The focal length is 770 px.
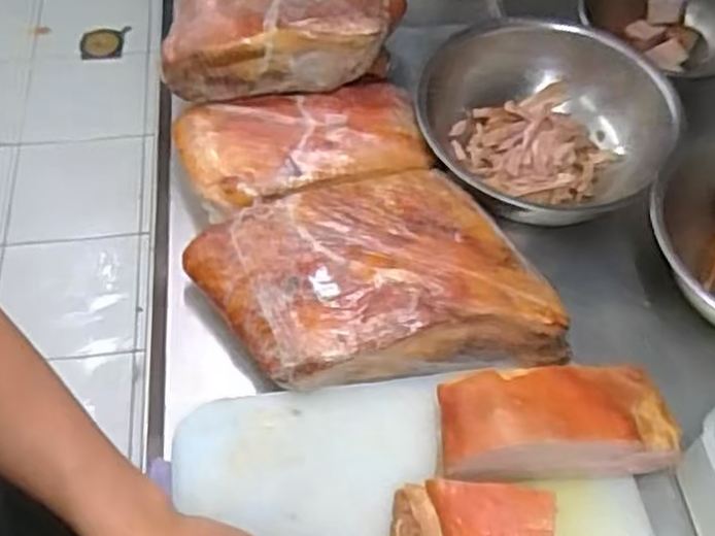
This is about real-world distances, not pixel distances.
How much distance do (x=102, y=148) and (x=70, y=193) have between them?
16.9 cm

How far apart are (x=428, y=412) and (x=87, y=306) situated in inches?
48.30

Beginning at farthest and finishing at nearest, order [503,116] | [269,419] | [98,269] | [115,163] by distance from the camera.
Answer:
[115,163] → [98,269] → [503,116] → [269,419]

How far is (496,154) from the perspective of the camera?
2.496 feet

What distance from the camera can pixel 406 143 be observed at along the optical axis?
2.346 feet

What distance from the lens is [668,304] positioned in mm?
687

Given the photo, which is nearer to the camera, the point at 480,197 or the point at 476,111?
the point at 480,197

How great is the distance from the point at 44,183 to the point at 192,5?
4.600 ft

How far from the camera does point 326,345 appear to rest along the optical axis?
1.939ft

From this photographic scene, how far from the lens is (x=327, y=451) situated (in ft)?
1.923

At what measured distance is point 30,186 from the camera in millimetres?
1983

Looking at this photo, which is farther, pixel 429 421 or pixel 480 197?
pixel 480 197

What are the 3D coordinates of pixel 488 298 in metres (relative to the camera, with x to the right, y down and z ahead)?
(0.104, 0.024, 0.607)

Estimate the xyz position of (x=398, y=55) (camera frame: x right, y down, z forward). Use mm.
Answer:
(46, -240, 866)

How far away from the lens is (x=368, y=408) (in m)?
0.603

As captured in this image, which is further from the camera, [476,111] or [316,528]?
[476,111]

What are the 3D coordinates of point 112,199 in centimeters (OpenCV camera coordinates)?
(-62.0, -17.4, 194.3)

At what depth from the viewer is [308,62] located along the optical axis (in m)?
0.706

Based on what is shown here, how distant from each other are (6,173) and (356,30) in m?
1.570

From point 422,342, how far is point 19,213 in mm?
1697

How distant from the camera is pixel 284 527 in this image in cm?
56.1

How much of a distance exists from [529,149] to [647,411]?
28.7 centimetres

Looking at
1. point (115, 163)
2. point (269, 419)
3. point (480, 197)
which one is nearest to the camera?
point (269, 419)
